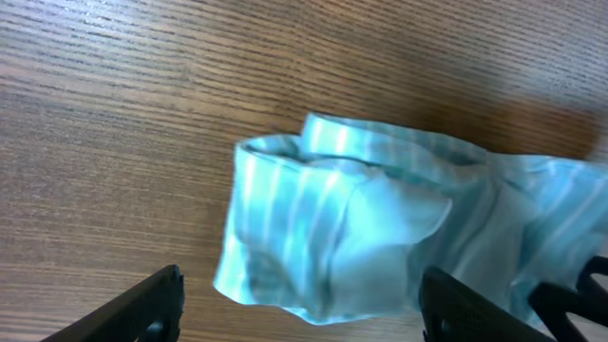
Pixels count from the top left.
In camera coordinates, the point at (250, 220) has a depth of 14 centimeters.
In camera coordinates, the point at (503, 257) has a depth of 16 centimeters.
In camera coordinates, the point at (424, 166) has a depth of 14 centimeters.
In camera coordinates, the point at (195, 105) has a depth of 13 centimeters.
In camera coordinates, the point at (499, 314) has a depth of 6 centimeters.
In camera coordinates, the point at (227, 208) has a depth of 15 centimeters.
